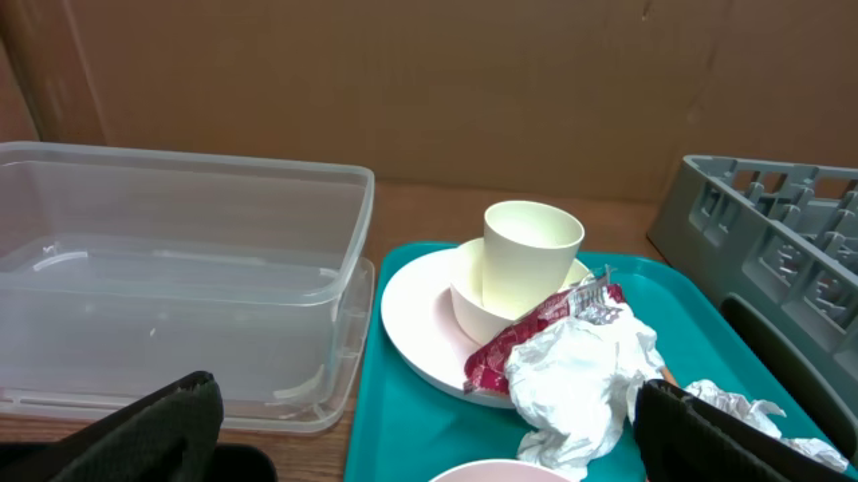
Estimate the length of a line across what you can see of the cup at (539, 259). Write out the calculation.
Physical size ~ 6.4 cm
Edges: (483, 258), (573, 261)
Apparent size = sqrt((573 - 483)**2 + (261 - 258)**2) = 90 px
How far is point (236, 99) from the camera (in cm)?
57.4
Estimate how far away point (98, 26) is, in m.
0.537
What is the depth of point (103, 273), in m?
0.387
